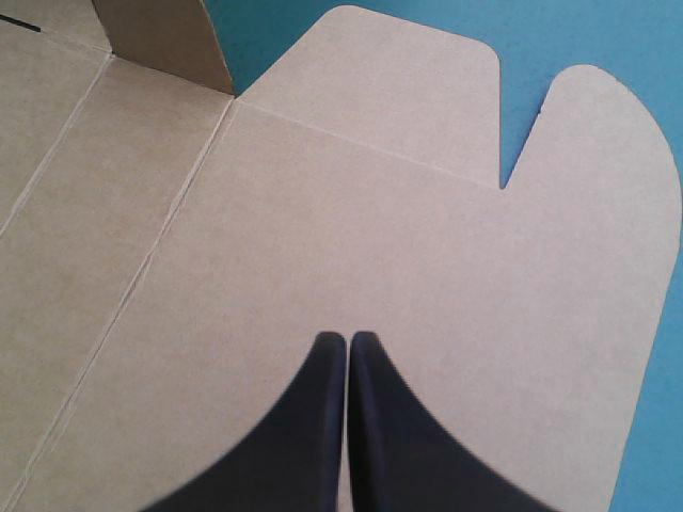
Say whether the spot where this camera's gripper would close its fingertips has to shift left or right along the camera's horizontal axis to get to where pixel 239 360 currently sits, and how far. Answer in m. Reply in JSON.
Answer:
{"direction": "left", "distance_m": 0.058}

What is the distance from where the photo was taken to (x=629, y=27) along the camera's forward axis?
342 mm

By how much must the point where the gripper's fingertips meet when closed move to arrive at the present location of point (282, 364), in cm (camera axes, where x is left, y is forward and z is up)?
(3.4, 17.2, -4.2)

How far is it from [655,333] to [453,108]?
17.2 centimetres

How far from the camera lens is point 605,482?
26.4cm

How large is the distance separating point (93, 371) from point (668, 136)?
0.362 m

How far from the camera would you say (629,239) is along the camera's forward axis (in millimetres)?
300

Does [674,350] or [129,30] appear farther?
[129,30]

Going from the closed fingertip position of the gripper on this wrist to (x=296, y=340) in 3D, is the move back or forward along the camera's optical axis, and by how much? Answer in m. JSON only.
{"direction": "forward", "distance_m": 0.175}

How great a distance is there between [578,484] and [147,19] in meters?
0.349

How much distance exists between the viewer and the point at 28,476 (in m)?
0.286

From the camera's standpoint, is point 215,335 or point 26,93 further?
point 26,93

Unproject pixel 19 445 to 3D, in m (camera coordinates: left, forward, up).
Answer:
(0.176, 0.291, -0.118)

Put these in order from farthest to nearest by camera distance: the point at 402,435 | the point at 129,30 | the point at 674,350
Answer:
1. the point at 129,30
2. the point at 674,350
3. the point at 402,435

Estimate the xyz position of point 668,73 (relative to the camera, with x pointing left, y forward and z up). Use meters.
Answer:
(-0.203, 0.329, 0.098)

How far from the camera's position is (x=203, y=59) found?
331 millimetres

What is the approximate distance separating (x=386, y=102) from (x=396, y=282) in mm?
118

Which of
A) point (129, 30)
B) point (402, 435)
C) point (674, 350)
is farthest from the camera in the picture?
point (129, 30)

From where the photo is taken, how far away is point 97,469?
0.284m

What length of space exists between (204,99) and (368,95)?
0.109 metres

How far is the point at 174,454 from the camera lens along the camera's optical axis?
0.284 m

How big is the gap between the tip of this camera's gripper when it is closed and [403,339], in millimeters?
176

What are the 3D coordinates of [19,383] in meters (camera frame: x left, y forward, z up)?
(0.182, 0.302, -0.086)

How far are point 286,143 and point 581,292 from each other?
19.5 centimetres

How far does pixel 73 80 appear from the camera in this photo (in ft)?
1.186

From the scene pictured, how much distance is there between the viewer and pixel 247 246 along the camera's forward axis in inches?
12.48
